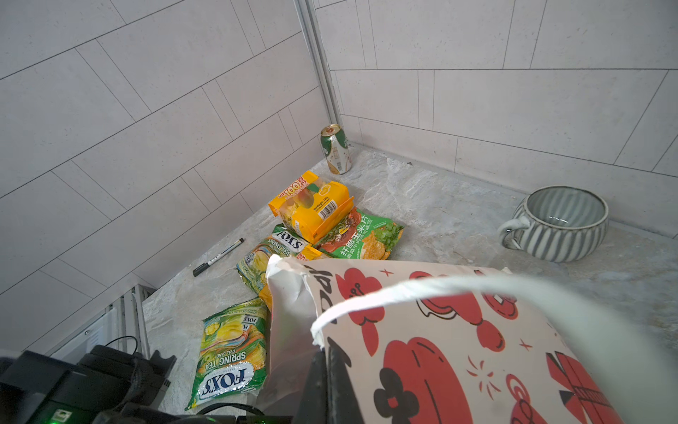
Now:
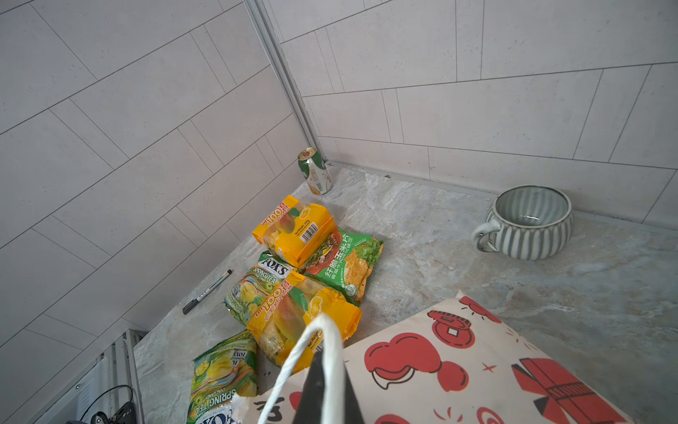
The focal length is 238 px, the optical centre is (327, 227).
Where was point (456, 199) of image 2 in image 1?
[481, 194]
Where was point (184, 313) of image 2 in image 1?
[194, 275]
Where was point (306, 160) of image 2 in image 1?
[329, 137]
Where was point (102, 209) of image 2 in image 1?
[121, 161]
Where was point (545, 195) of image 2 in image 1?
[580, 198]
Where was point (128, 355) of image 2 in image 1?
[136, 309]
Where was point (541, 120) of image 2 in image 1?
[588, 119]
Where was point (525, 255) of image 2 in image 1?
[551, 256]
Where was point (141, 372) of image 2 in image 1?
[150, 326]
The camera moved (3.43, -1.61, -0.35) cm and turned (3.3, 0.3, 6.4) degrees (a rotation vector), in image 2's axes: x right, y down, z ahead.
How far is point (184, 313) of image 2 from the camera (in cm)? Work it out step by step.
Match in image 1: (194, 275)
Lens distortion: small
With the camera's turn undone = (194, 275) rotated by (-3.3, -0.3, -6.4) degrees = (197, 305)
Shift in x = 197 - 184 = 13 px
Pixels from centre = 197 - 327 = -130 px
Depth = (focal length × move right - pixels from centre × move ahead) / shift = (238 × 3.43 - (-130) × (-0.35)) / 13 = (816.34 - 45.5) / 13 = 770.84 / 13 = 59.3 cm
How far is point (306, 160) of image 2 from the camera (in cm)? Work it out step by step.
Match in image 1: (329, 137)
Lens distortion: small
With the camera's turn undone = (329, 137) rotated by (-3.3, -0.3, -6.4) degrees = (319, 153)
Shift in x = 319 - 306 = 13 px
Pixels from centre = 319 - 327 = -8 px
Depth = (focal length × move right - pixels from centre × move ahead) / shift = (238 × 3.43 - (-8) × (-0.35)) / 13 = (816.34 - 2.8) / 13 = 813.54 / 13 = 62.6 cm
